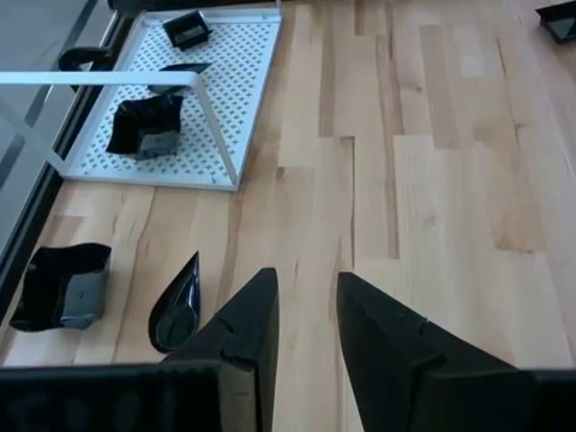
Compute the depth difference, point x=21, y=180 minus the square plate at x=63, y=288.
Relative to the square plate at x=63, y=288, point x=21, y=180 is further back by 1269 millimeters.
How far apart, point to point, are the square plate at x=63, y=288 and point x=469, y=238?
The straight-line distance between the square plate at x=63, y=288 and point x=469, y=238 is 416 millimeters.
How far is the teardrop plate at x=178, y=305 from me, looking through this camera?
The depth at the teardrop plate at x=178, y=305 is 367 millimeters.
